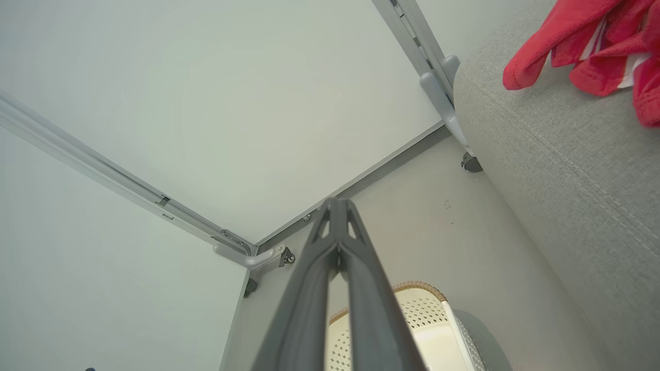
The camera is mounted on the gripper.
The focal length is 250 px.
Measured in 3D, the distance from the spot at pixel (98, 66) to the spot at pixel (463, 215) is 1055 mm.
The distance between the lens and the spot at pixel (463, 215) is 623 mm.
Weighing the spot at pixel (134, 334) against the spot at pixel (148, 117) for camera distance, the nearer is the spot at pixel (134, 334).
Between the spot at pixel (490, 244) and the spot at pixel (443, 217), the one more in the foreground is the spot at pixel (490, 244).
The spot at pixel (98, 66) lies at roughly 677 mm from the camera.
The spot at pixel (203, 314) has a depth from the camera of 829 mm.
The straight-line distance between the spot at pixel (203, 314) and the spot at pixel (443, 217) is 810 mm.
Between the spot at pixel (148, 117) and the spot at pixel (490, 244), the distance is 995 mm.
